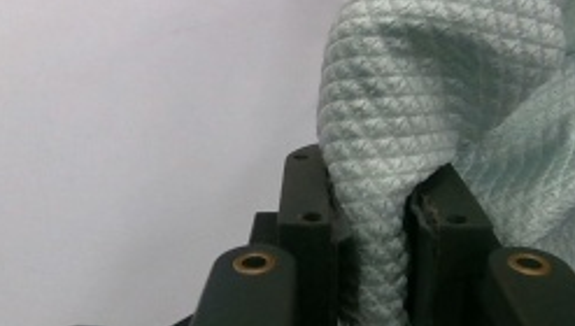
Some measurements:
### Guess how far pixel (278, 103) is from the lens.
About 276 mm.

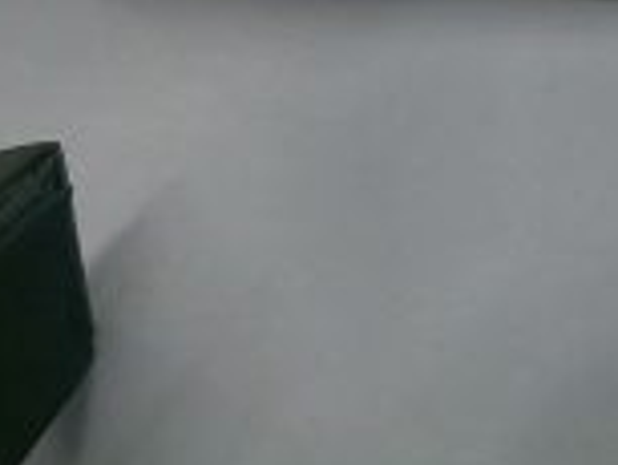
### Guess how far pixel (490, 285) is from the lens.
About 97 mm.

